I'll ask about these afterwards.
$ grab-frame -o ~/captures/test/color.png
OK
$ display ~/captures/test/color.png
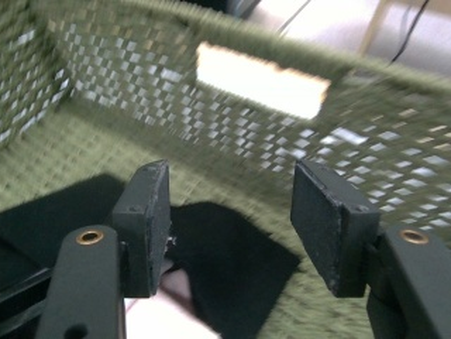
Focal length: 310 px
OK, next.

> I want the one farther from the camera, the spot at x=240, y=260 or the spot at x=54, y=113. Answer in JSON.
{"value": "spot at x=54, y=113"}
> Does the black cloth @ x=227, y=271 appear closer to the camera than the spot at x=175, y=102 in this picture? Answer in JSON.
{"value": true}
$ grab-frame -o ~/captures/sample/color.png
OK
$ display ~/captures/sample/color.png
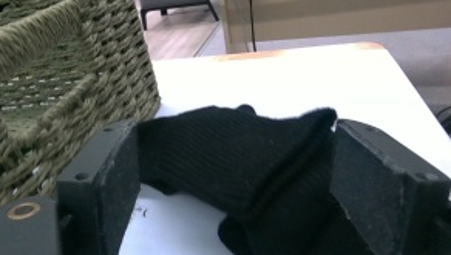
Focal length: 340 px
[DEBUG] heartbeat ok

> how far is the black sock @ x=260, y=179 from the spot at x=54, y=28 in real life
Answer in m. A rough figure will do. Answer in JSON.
{"value_m": 0.14}
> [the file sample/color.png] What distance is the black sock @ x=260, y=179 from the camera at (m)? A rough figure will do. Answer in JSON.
{"value_m": 0.14}
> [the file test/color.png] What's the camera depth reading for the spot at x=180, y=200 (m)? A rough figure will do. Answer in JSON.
{"value_m": 0.23}
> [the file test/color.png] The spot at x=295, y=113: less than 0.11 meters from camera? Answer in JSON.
{"value": false}
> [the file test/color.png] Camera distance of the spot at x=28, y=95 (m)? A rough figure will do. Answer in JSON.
{"value_m": 0.25}
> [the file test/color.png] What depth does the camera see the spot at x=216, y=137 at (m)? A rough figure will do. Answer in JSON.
{"value_m": 0.23}
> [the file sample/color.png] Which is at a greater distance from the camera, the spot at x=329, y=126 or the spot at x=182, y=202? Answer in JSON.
{"value": "spot at x=182, y=202"}
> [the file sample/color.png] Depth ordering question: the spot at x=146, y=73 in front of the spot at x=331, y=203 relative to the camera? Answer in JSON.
{"value": false}
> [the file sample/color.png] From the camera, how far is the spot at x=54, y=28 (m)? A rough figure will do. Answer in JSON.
{"value_m": 0.18}
